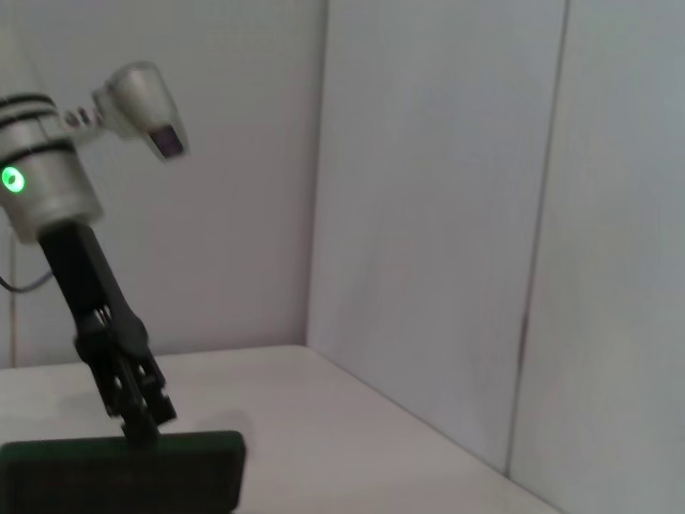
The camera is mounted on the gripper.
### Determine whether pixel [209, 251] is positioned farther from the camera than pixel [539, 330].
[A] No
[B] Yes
[B] Yes

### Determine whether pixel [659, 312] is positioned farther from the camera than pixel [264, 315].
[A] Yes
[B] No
[B] No

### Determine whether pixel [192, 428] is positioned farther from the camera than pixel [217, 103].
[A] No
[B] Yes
[A] No

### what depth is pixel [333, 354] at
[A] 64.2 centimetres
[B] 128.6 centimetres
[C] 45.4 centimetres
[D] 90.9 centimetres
[D] 90.9 centimetres

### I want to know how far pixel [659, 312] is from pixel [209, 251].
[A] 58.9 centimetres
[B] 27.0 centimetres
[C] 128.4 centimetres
[A] 58.9 centimetres

